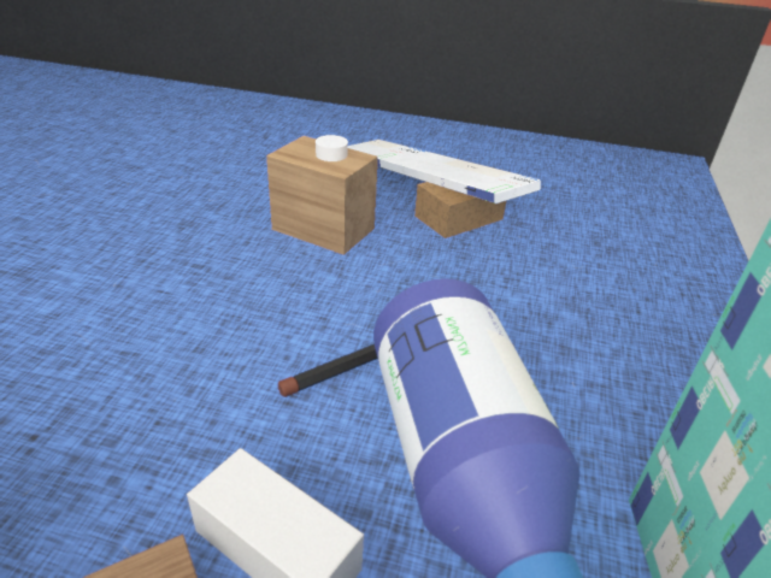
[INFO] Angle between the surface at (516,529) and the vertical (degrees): 52
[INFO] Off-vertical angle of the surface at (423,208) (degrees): 0
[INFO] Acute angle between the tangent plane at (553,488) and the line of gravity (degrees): 48
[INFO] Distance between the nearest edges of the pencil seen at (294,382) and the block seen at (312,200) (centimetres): 10
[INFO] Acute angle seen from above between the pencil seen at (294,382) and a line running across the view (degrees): 33
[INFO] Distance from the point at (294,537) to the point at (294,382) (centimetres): 10
